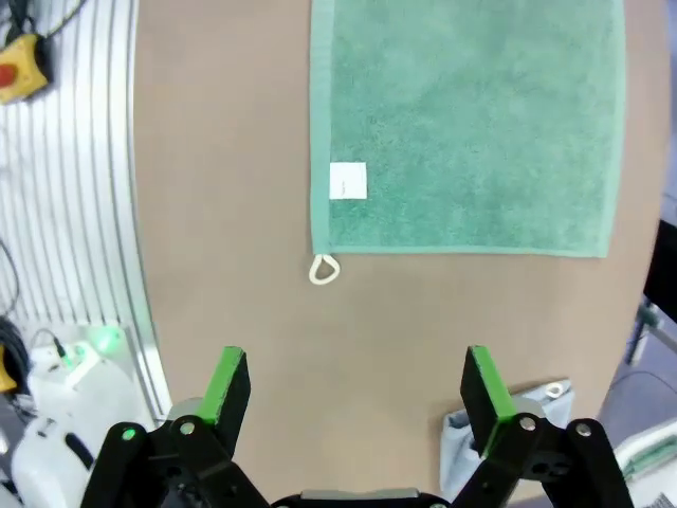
Input: Guess how far pixel column 143, row 25 is from the lens. Measure in millimeters.
Output: 271
Input: For my depth test, please say which of pixel column 160, row 397 and pixel column 274, row 372 is the farther object.
Output: pixel column 160, row 397
Input: Would you say pixel column 616, row 485 sits under 150 mm away from the camera?
Output: yes
Input: Camera-to-pixel column 208, row 126 range, in millimeters?
Output: 309
Input: how much deeper in the frame is pixel column 354, row 429 than pixel column 174, row 289
Measure in millimeters.
Output: 70
Input: How distant is pixel column 274, row 372 from pixel column 616, row 485, in millimeters?
Output: 364
Input: What's the as-the-crow-flies distance from pixel column 354, row 429 to pixel column 174, row 289, in millimeters?
Output: 259
